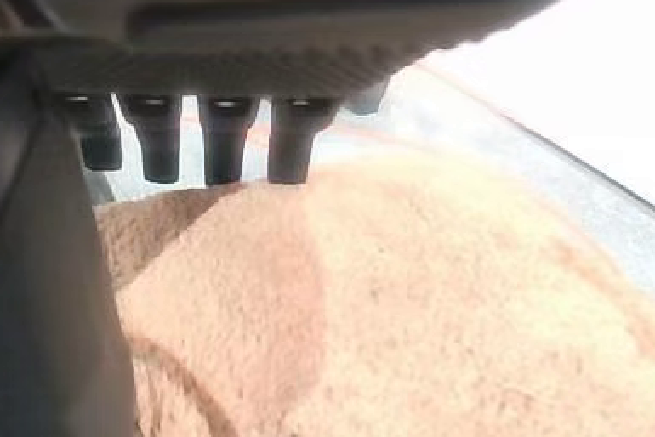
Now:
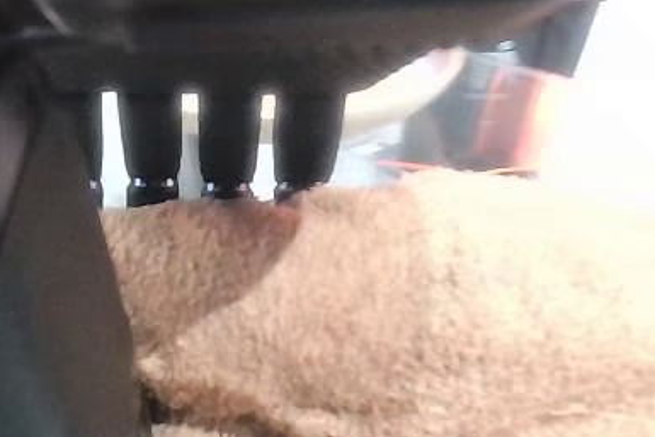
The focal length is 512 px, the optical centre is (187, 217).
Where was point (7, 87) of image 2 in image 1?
on the gripper
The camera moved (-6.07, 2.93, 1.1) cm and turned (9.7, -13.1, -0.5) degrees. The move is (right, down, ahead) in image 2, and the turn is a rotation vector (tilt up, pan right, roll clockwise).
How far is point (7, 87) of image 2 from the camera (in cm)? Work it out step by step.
Same point in image 1: it moves with the camera, so can't triangulate
Estimated depth ~ 5.2 cm
